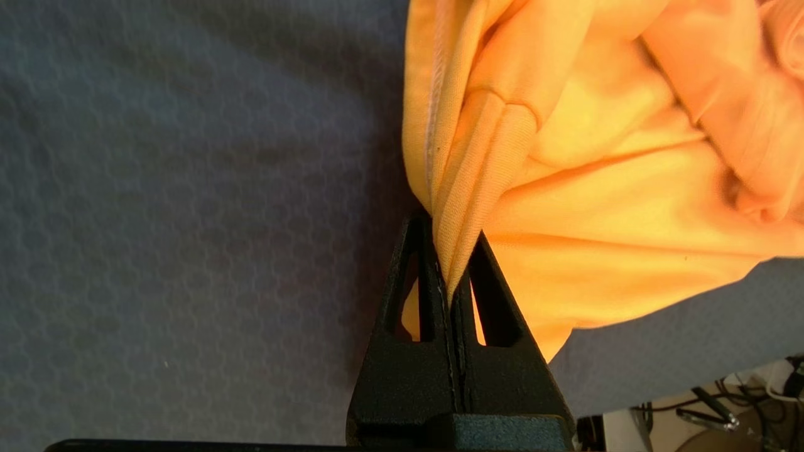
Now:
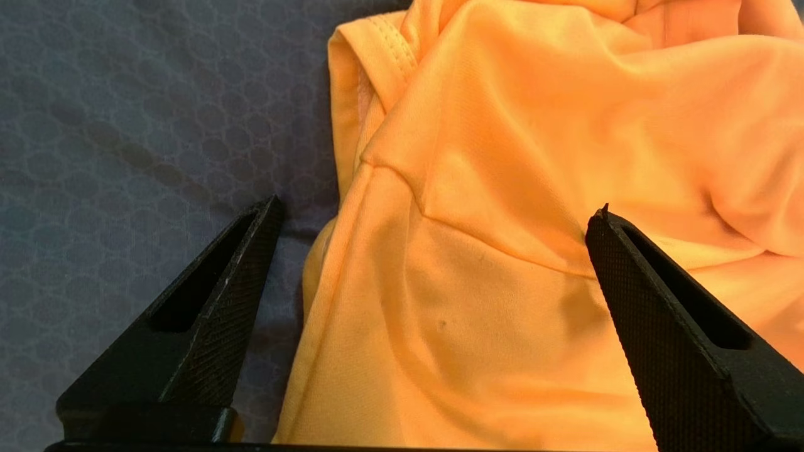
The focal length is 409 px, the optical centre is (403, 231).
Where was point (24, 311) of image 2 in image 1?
[177, 178]
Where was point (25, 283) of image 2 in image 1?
[175, 155]
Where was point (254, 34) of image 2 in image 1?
out of view
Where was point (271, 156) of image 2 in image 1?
[349, 49]
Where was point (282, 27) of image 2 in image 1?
out of view
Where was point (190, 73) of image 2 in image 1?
out of view
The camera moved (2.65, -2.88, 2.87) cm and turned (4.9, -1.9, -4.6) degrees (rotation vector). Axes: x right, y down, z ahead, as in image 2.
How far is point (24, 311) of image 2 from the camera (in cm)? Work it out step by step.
Match in image 1: (177, 178)
Lens distortion: small
Corrected for the turn = (177, 178) rotated by (-4.9, 1.9, 4.6) degrees = (200, 197)
Parallax in x = 200 − 24 = 176 px
Pixels from centre = 200 − 403 = -203 px
Depth = (focal length × move right − pixels from centre × move ahead) ÷ parallax = (409 × 2.65 − (-203) × 2.87) ÷ 176 = (1083.85 − (-582.61)) ÷ 176 = 1666.46 ÷ 176 = 9.5 cm
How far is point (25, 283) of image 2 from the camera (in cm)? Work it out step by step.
Match in image 1: (175, 155)
Lens distortion: small
Corrected for the turn = (175, 155) rotated by (-4.9, 1.9, 4.6) degrees = (201, 175)
Parallax in x = 201 − 25 = 176 px
Pixels from centre = 201 − 403 = -202 px
Depth = (focal length × move right − pixels from centre × move ahead) ÷ parallax = (409 × 2.65 − (-202) × 2.87) ÷ 176 = (1083.85 − (-579.74)) ÷ 176 = 1663.59 ÷ 176 = 9.5 cm
